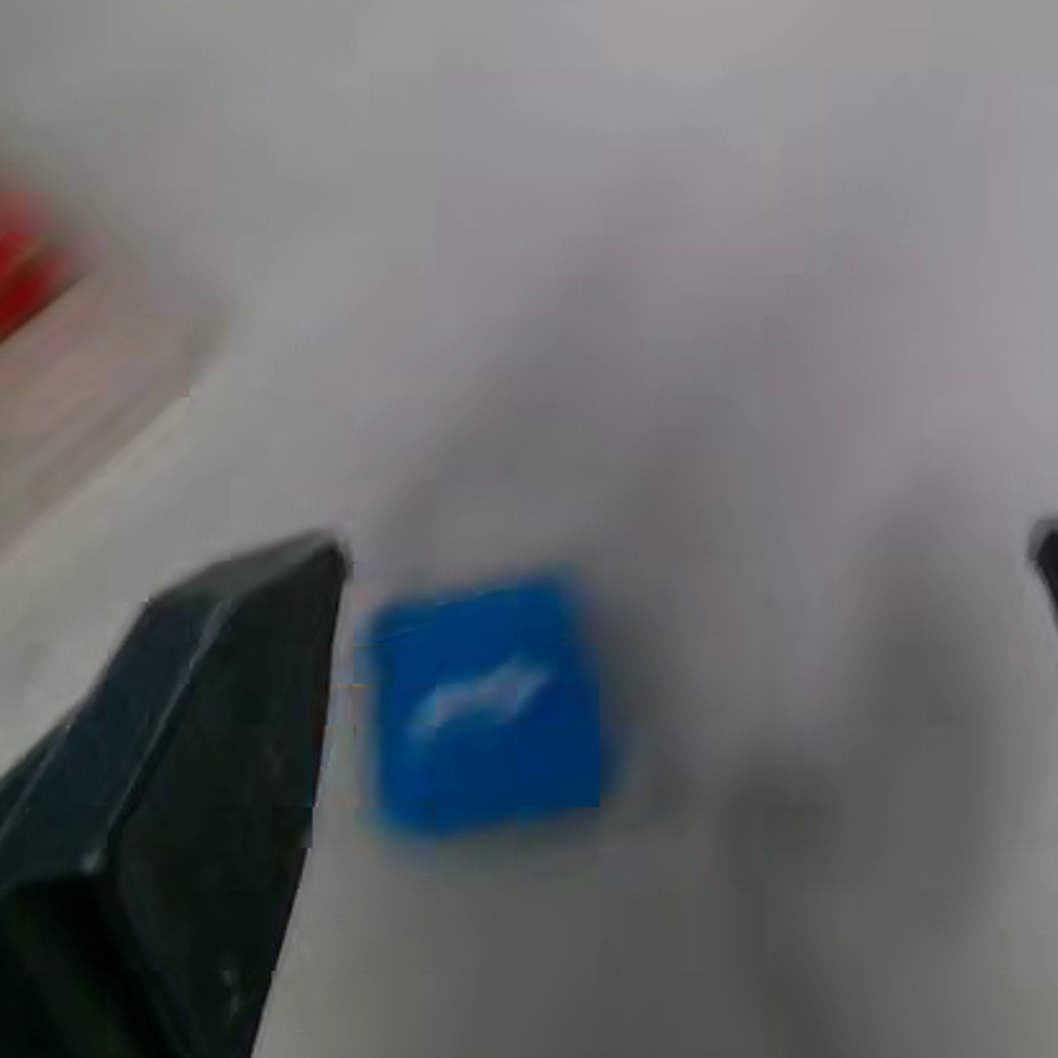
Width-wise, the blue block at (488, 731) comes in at 3 centimetres.
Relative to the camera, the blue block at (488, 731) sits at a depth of 13 centimetres.
